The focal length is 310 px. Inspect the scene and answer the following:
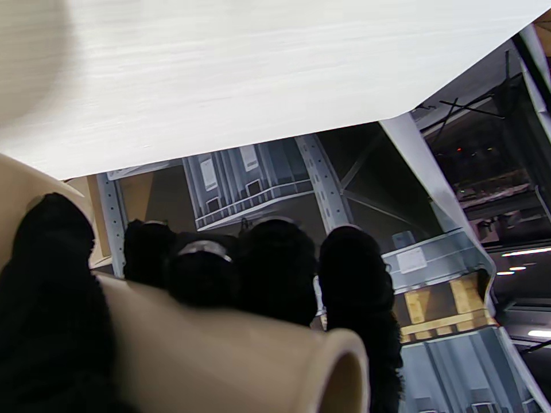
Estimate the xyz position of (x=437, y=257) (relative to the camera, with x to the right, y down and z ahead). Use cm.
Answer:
(25.7, 8.3, 53.4)

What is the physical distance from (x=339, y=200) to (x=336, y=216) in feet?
0.093

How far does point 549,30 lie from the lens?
3.298 feet

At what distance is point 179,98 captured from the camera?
0.262 m

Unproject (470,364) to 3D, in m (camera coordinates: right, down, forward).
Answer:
(0.298, 0.244, 0.512)

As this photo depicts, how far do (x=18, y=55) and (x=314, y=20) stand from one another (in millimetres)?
194

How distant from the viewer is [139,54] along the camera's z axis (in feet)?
0.663

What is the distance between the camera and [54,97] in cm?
21.1

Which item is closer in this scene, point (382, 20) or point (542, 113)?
point (382, 20)

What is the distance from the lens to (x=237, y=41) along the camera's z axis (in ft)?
0.732

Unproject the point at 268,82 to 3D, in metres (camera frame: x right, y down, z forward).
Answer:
(-0.008, -0.111, 0.285)

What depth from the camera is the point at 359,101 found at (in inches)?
15.03

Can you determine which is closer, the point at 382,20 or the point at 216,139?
the point at 382,20

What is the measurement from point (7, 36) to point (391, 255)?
520 millimetres

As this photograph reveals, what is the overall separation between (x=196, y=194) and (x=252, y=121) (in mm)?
184

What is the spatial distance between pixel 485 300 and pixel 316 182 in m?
0.335

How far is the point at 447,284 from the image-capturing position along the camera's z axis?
527 mm

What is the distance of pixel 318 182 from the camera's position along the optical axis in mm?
529

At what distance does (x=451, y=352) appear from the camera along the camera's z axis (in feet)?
1.675

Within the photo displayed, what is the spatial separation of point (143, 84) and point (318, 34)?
0.139 metres

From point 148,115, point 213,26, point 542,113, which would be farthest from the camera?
point 542,113

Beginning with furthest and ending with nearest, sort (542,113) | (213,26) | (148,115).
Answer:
(542,113), (148,115), (213,26)

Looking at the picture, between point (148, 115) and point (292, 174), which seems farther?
point (292, 174)
